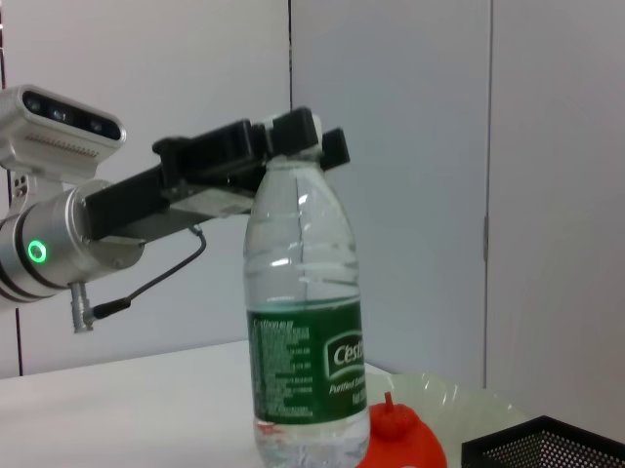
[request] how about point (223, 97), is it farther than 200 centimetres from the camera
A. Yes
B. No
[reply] B.
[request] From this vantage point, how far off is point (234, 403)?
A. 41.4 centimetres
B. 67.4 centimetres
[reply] B.
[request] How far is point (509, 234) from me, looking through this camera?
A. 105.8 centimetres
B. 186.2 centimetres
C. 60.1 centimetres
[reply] C.
